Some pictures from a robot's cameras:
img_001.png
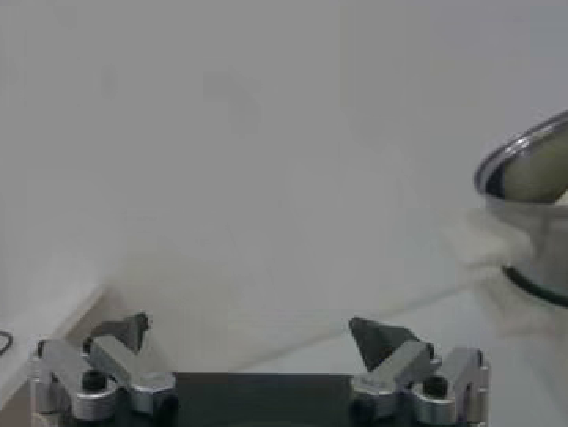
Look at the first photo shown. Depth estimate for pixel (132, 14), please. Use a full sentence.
Along the camera's viewing axis, pixel (132, 14) is 70.0 centimetres out.
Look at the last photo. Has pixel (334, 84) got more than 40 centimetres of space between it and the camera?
Yes.
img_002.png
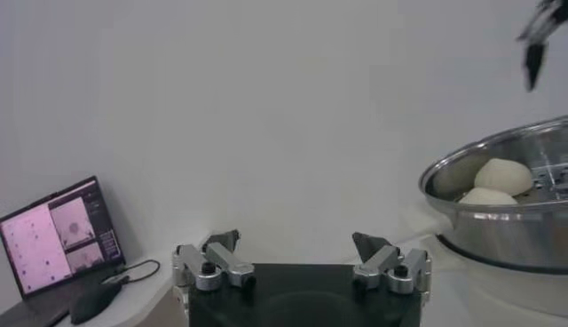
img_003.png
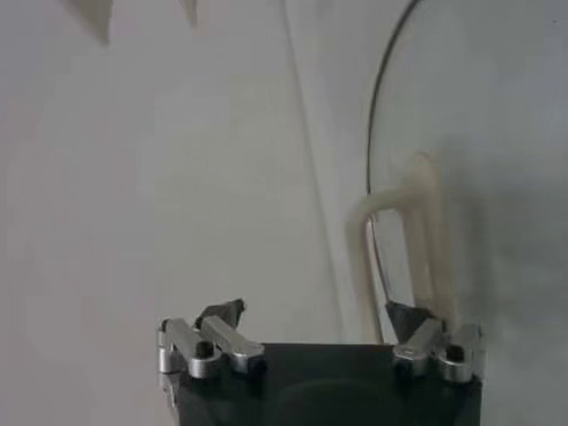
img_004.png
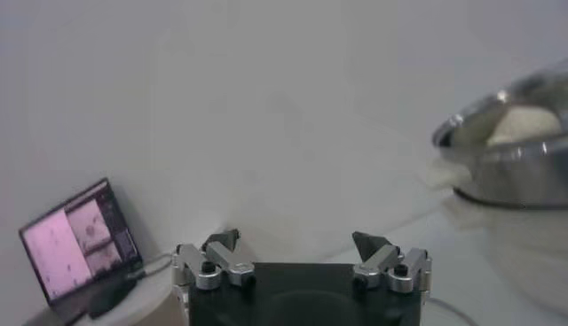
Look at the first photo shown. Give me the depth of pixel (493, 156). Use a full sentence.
The depth of pixel (493, 156) is 49.5 centimetres.
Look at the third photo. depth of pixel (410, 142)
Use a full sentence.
The z-distance from the camera to pixel (410, 142) is 26.0 centimetres.
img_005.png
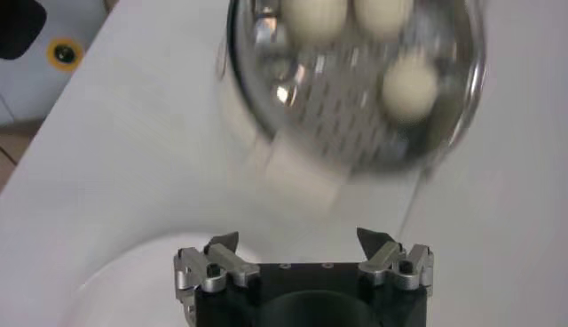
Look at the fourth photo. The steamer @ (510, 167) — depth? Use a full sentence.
From where the picture was taken, the steamer @ (510, 167) is about 28.5 centimetres away.
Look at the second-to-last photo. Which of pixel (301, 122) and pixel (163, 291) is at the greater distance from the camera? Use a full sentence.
Of pixel (301, 122) and pixel (163, 291), the one with the larger depth is pixel (301, 122).
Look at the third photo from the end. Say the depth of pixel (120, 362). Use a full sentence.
Along the camera's viewing axis, pixel (120, 362) is 54.9 centimetres out.
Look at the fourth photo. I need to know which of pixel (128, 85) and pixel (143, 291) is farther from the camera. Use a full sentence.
Measured from the camera, the farther of pixel (128, 85) and pixel (143, 291) is pixel (128, 85).
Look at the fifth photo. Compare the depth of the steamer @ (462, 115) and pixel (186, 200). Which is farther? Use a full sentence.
Depth comparison of the steamer @ (462, 115) and pixel (186, 200): the farther is pixel (186, 200).
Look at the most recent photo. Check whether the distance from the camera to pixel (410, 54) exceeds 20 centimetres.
Yes.
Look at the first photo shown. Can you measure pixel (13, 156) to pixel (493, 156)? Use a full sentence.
The direct distance between pixel (13, 156) and pixel (493, 156) works out to 65.8 centimetres.
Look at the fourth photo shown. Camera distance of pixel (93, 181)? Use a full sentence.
Pixel (93, 181) has a depth from the camera of 86.7 centimetres.
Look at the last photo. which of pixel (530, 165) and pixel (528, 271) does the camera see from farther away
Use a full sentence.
Checking pixel (530, 165) against pixel (528, 271), the farther from the camera turns out to be pixel (530, 165).
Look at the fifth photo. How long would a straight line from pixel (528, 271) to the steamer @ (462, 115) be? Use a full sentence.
From pixel (528, 271) to the steamer @ (462, 115) it is 22.7 centimetres.
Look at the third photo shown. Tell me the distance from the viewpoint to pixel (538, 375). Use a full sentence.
The camera is separated from pixel (538, 375) by 17.9 centimetres.
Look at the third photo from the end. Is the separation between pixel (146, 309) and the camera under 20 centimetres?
No.
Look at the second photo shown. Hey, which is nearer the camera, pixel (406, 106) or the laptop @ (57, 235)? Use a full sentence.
For pixel (406, 106) versus the laptop @ (57, 235), closer to the camera is pixel (406, 106).
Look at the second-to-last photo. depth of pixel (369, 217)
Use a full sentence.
Pixel (369, 217) appears at a camera distance of 70.9 centimetres.
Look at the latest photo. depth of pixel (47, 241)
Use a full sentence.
The picture puts pixel (47, 241) at a depth of 36.5 centimetres.
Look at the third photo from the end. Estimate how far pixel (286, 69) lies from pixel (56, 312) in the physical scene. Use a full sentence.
A straight line from pixel (56, 312) to pixel (286, 69) would be 46.3 centimetres long.
